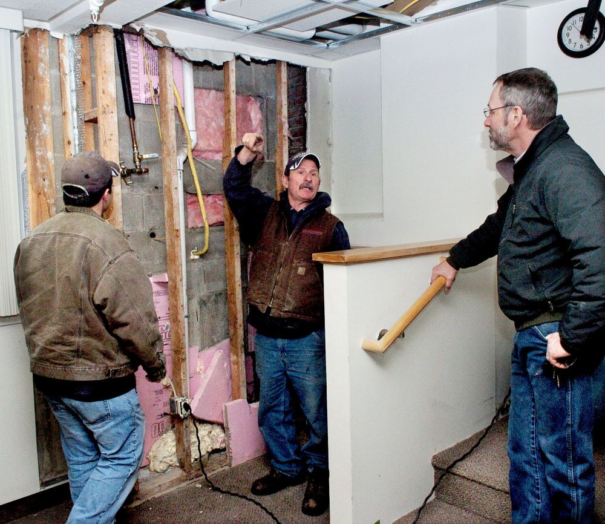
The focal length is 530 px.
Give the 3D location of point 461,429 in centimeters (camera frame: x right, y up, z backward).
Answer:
(77, -81, -255)

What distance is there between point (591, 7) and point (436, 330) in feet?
5.38

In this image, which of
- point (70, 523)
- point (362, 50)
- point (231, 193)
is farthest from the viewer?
point (362, 50)

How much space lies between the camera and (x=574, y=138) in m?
2.69

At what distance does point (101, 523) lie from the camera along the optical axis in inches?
74.9

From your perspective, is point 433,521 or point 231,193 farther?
point 231,193

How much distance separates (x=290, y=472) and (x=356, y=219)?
1561mm

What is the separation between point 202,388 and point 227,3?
76.5 inches

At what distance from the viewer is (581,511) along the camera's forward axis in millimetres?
1648

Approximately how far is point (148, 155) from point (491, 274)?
5.94 feet

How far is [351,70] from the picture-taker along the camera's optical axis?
337 cm

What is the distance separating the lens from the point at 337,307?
202 centimetres

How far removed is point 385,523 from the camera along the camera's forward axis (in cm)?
220

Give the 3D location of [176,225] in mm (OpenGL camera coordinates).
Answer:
(-626, 180, -2639)

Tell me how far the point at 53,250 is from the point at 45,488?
1.32 meters

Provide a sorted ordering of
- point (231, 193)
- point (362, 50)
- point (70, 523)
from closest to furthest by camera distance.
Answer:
point (70, 523), point (231, 193), point (362, 50)

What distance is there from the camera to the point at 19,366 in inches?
93.7

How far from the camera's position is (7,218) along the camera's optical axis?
226 centimetres

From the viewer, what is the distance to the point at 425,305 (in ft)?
6.98

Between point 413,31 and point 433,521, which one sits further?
point 413,31

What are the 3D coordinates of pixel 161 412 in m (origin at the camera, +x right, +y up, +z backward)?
(-0.74, -0.79, -2.79)

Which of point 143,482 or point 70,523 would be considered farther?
point 143,482

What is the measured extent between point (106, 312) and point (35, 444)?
106 centimetres
